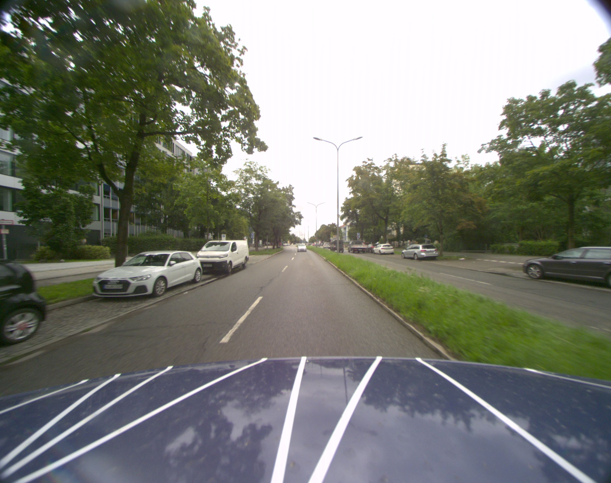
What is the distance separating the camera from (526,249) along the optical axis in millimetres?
20102

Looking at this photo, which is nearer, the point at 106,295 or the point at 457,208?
the point at 106,295

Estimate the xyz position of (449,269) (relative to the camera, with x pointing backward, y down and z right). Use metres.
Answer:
(-14.16, 1.76, 9.11)

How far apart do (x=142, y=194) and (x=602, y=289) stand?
18.0 m

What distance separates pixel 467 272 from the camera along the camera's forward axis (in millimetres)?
12542

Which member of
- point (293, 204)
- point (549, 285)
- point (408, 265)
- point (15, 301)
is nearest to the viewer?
point (15, 301)

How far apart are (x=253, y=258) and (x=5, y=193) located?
22949 millimetres

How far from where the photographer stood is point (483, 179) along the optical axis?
41.1ft

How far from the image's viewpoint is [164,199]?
30.4 meters

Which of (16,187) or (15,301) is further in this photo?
(16,187)

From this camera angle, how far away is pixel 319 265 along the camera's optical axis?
16162 mm

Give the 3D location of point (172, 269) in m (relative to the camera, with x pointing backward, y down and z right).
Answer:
(-7.83, 1.00, -4.70)

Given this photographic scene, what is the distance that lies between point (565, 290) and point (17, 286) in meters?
14.6

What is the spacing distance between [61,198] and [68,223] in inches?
80.2

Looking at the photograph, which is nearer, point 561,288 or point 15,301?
point 15,301

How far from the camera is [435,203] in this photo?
75.4ft

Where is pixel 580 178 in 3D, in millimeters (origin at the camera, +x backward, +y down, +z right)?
(-9809, -2752, 11954)

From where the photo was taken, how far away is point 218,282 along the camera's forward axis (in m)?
11.9

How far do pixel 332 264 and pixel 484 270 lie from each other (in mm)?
8949

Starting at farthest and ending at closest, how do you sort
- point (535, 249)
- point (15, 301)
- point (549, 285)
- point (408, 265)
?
point (535, 249)
point (408, 265)
point (549, 285)
point (15, 301)

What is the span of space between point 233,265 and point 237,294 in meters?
5.87

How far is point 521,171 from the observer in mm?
12591

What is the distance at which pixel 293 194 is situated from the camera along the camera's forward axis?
48.8 m
